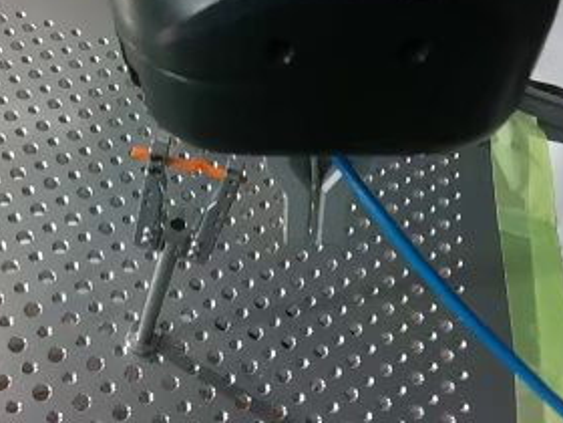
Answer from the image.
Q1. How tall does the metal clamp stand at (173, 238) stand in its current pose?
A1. Its top is 6.3 in up.

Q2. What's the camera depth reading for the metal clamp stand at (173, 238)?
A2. 9.4 in, roughly.

